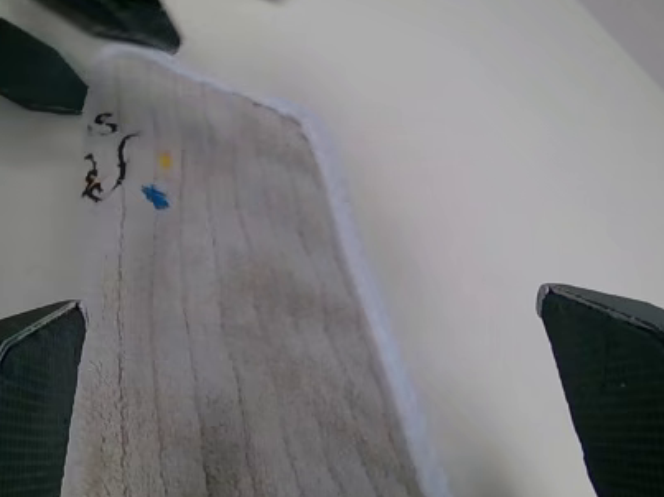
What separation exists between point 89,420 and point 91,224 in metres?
0.073

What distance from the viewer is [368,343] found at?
219 mm

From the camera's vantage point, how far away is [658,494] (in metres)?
0.078

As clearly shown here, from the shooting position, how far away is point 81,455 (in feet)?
0.511

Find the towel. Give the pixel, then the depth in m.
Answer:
[226, 364], 0.191 m

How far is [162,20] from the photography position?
23.6 cm

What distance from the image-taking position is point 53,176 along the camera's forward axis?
21.9 centimetres

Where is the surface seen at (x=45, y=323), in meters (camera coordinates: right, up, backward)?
(-0.038, -0.010, -0.082)

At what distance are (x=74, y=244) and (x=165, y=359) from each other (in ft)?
0.170

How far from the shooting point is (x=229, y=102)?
11.40 inches

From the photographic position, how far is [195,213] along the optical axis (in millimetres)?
231

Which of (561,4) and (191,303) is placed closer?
(191,303)

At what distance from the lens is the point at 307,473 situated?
17.5cm

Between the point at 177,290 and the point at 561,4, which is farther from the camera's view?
the point at 561,4

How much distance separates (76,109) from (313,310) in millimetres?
119

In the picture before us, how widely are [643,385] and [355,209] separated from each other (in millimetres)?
195

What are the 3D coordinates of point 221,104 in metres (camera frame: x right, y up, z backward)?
(-0.049, 0.063, -0.286)

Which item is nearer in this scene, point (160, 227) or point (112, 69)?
point (160, 227)
